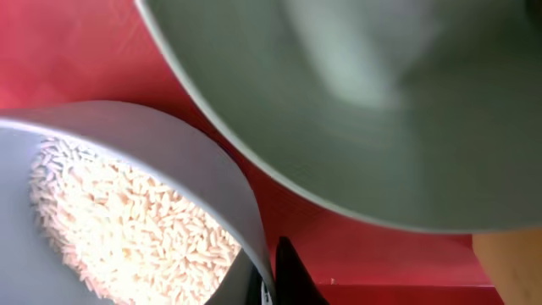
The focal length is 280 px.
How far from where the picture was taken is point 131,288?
0.410ft

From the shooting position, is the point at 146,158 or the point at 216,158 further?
the point at 216,158

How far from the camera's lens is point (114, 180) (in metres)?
0.109

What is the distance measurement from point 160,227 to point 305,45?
9.2cm

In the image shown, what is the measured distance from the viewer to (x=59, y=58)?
0.084 meters

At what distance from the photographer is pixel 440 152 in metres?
0.067

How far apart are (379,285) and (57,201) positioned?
15.5cm

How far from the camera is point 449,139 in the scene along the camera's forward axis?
0.229 feet

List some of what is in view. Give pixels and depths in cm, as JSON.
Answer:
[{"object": "rice", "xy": [128, 229], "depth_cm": 11.7}]

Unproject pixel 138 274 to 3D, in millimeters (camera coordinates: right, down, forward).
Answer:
(-60, 55, 124)

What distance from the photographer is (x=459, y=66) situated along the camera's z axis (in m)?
0.085

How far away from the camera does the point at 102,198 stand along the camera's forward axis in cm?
11.2

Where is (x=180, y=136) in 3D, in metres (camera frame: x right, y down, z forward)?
(-0.028, -0.005, 0.084)

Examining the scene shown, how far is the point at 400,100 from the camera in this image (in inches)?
3.43

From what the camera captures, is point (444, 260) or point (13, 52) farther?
point (444, 260)

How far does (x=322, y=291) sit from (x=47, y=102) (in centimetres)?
14.2

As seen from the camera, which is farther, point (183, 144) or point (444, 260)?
point (444, 260)
